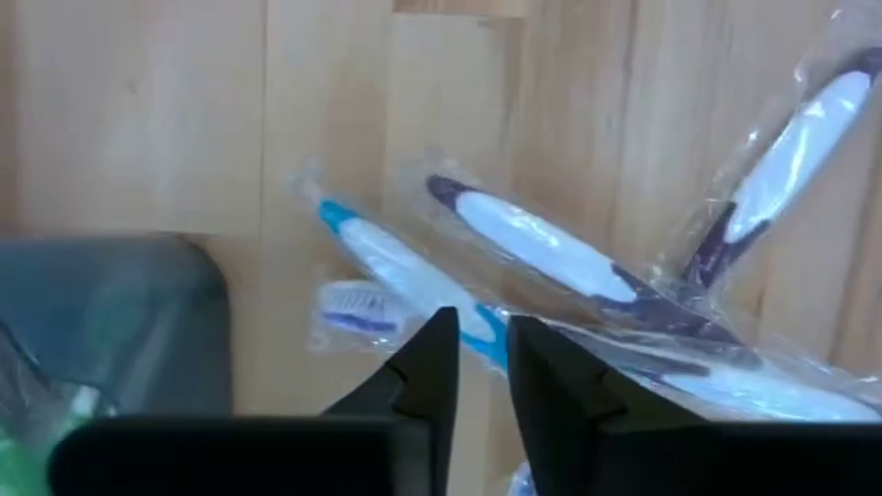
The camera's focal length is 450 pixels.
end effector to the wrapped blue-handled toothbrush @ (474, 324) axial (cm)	2.8
